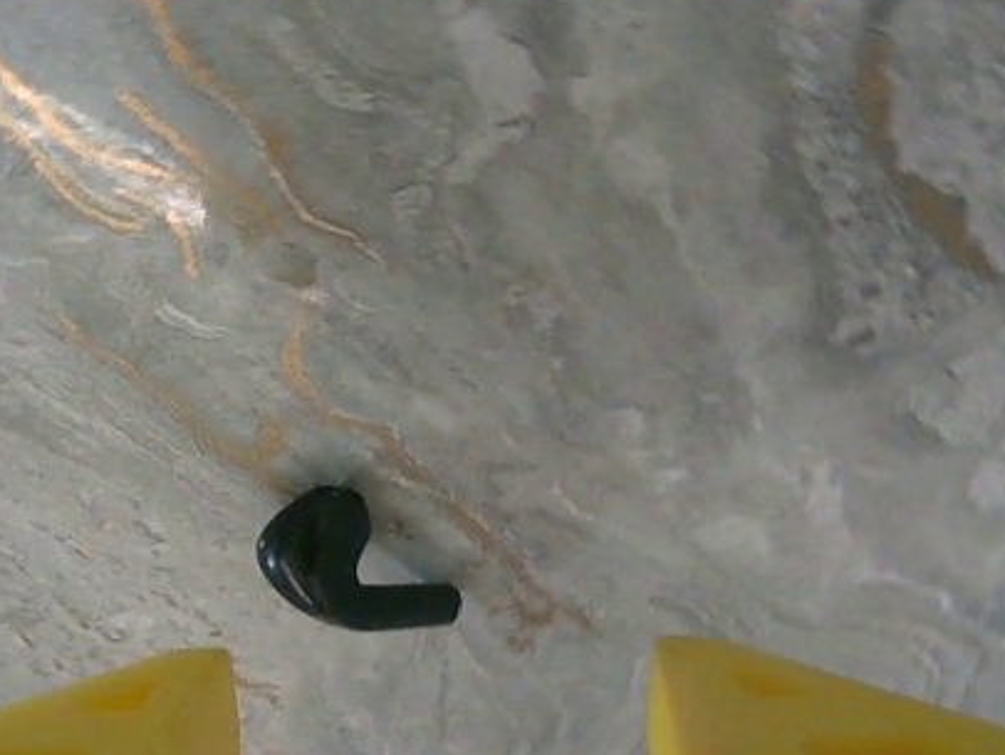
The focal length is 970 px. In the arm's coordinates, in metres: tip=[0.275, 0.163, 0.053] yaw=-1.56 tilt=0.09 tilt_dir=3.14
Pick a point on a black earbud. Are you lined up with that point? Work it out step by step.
Black earbud: at (310, 545)
Where the gripper would land: (441, 428)
Error right in the picture ≈ -0.017 m
Error up in the picture ≈ -0.013 m
Picture right, in the arm's axes = (cos(yaw), sin(yaw)) = (cos(-1.56), sin(-1.56)) = (0.011, -1.000)
Picture up, in the arm's axes = (-sin(yaw), cos(yaw)) = (1.000, 0.011)
Move = error right × picture right + error up × picture up = -0.017 × (0.011, -1.000) + (-0.013) × (1.000, 0.011) = (-0.013, 0.017) m
New position = tip + move = (0.275, 0.163) + (-0.013, 0.017) = (0.262, 0.180) m
Length of the move = √((-0.013)² + 0.017²) = 0.021 m
Lined up (within 0.02 m)? 0.021 ≥ 0.02, so no
